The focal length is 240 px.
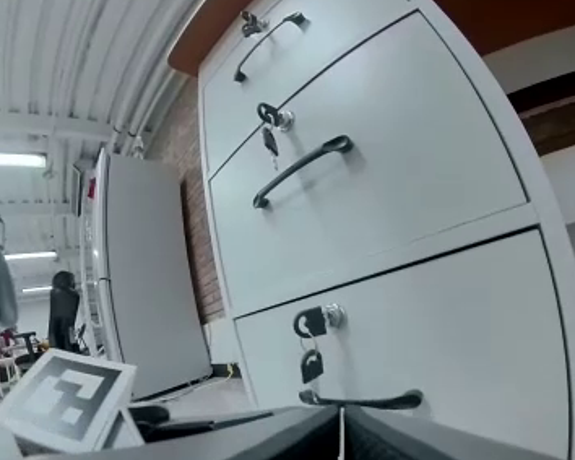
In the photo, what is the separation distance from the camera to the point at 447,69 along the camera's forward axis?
5.16 inches

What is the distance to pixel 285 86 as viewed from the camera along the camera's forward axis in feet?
0.806

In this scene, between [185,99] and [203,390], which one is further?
[185,99]

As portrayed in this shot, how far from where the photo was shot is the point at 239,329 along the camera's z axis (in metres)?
0.271

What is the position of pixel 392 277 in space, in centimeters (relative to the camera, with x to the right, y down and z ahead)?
(6.7, 2.9, 14.6)

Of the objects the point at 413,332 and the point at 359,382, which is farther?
the point at 359,382

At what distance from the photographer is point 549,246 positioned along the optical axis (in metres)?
0.082

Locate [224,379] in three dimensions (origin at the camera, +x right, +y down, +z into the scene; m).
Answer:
(-0.383, 0.808, 1.217)

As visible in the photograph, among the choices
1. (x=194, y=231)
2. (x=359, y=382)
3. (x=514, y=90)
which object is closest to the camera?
(x=359, y=382)

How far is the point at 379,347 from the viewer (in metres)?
0.146

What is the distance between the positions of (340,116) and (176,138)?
2.327 m

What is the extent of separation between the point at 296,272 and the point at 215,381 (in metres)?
1.376

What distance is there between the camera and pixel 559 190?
0.299 meters

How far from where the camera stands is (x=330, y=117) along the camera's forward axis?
0.198 metres

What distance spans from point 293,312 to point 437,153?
0.168 m

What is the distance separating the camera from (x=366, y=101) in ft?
0.573

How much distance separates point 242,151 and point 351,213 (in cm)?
16.7

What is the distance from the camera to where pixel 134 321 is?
4.011 feet

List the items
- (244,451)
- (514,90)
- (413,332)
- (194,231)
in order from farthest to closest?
1. (194,231)
2. (514,90)
3. (413,332)
4. (244,451)

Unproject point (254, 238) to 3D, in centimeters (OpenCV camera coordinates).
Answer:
(-3.4, 0.8, 25.7)

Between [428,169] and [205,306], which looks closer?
[428,169]

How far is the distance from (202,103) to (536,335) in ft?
1.590

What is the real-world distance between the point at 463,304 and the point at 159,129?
3117 mm
